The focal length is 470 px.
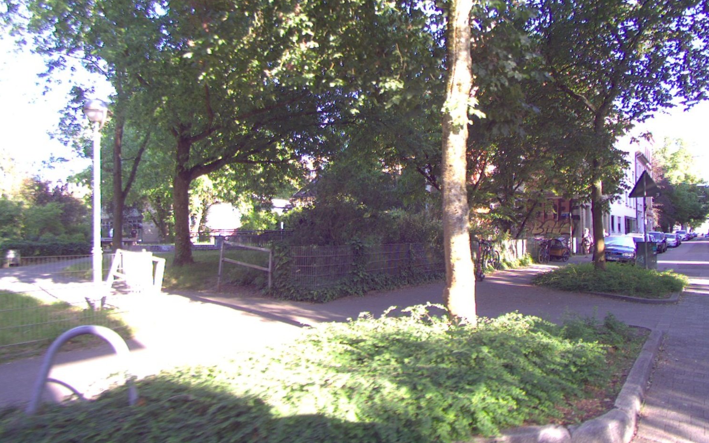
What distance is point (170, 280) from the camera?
13.0 metres

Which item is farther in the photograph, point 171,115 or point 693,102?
point 693,102

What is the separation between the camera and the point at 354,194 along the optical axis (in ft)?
37.7

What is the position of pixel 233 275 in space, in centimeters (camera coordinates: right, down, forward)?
(-318, 135, 1222)

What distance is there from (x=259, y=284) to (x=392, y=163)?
12.0m

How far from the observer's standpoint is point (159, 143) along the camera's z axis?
1706cm

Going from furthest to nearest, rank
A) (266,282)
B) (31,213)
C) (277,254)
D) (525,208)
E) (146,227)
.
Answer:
(146,227)
(525,208)
(31,213)
(266,282)
(277,254)

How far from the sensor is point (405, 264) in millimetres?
12953

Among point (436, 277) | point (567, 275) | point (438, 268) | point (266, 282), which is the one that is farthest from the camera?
point (438, 268)

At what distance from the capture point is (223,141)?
15.3 meters

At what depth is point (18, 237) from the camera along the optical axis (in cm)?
2294

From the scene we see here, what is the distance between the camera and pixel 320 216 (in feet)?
38.2

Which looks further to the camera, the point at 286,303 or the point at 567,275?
the point at 567,275

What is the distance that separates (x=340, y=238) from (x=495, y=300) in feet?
13.1

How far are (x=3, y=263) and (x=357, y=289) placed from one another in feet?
60.8

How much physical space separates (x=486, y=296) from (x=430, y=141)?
8.50 m

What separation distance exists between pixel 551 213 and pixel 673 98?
23.6m

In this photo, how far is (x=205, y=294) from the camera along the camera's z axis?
436 inches

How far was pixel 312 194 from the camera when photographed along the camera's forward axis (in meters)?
11.3

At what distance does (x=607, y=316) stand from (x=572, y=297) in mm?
2549

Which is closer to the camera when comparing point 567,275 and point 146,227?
point 567,275

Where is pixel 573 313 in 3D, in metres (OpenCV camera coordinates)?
(3.79, 1.54, 8.26)

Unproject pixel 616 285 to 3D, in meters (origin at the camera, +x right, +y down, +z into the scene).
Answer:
(5.89, 1.38, 10.77)
